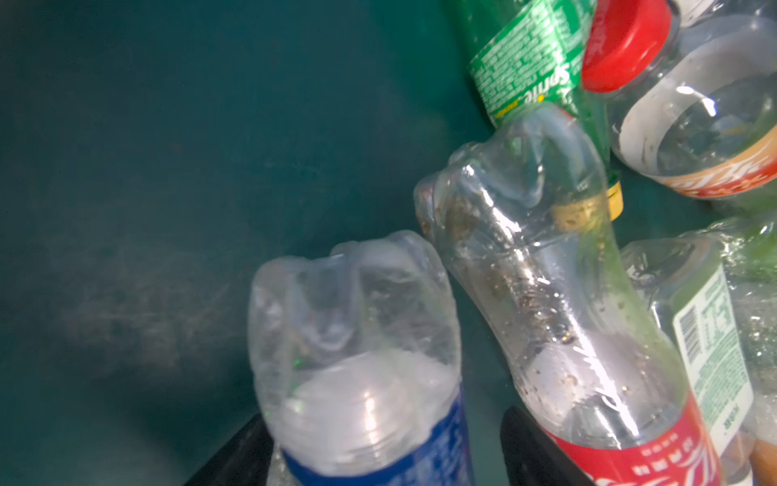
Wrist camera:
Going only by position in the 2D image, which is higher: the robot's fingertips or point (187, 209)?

Point (187, 209) is higher in the 2D image.

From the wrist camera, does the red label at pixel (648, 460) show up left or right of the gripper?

Relative to my fingers, the red label at pixel (648, 460) is on my right.

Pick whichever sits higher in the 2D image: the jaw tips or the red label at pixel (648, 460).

In the 2D image, the jaw tips appear higher than the red label at pixel (648, 460).

